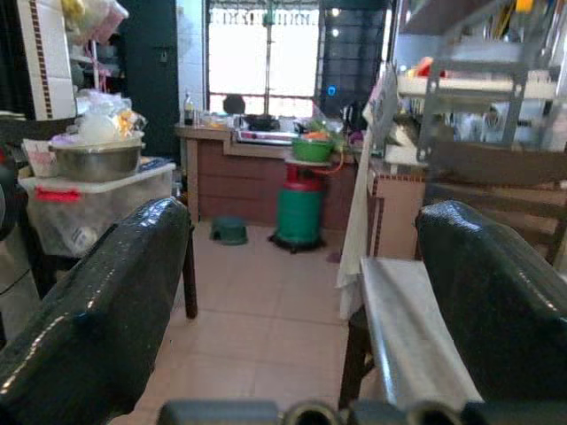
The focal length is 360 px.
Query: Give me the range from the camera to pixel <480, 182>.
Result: 998mm
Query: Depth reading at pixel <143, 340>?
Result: 70mm
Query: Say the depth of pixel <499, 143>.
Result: 1014mm
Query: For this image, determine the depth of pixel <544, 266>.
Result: 66mm
